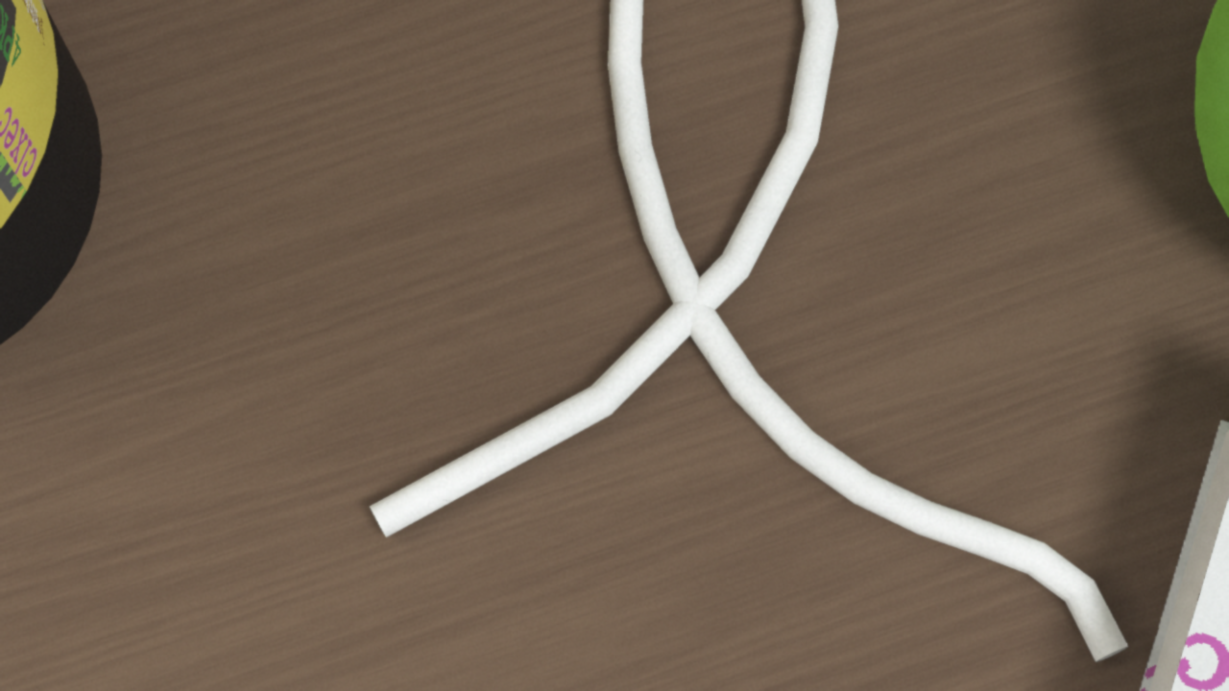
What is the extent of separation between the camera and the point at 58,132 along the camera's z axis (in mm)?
435

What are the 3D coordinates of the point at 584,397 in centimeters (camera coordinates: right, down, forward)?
(-0.6, 1.0, 45.1)

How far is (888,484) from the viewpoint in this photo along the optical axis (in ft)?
1.466

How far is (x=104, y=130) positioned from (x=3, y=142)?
0.065 meters

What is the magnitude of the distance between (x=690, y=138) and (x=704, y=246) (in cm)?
2.2

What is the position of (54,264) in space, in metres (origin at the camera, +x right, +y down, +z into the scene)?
(-0.105, -0.015, 0.455)

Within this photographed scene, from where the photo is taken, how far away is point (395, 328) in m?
0.461

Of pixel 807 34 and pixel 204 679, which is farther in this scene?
pixel 807 34

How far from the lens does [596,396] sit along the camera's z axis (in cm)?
45.1

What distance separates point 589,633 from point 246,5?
0.142 meters

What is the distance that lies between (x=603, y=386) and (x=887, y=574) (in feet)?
0.205

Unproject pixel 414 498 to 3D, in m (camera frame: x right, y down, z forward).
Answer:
(-0.037, 0.028, 0.445)

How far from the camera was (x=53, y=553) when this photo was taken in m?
0.448

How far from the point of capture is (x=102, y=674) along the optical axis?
44.2 cm

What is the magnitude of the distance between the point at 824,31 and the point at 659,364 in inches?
2.91

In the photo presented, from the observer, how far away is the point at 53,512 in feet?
1.479

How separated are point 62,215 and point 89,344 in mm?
26

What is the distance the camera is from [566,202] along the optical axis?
1.537ft

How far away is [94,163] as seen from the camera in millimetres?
464

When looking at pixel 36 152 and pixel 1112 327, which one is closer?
pixel 36 152
